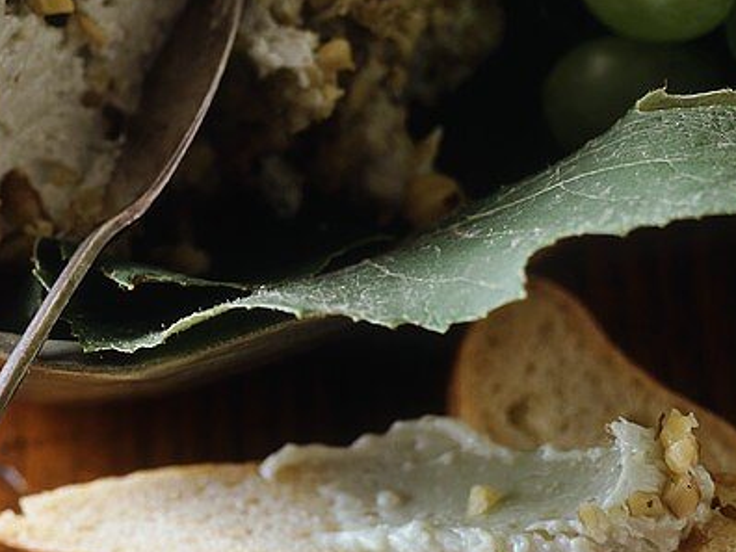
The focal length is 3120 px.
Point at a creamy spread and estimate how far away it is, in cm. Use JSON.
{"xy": [510, 497], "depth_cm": 39.8}
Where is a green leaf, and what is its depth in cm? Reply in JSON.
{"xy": [541, 218], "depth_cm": 37.1}
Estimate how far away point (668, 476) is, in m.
0.386
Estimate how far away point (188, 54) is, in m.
0.407
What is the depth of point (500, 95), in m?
0.439
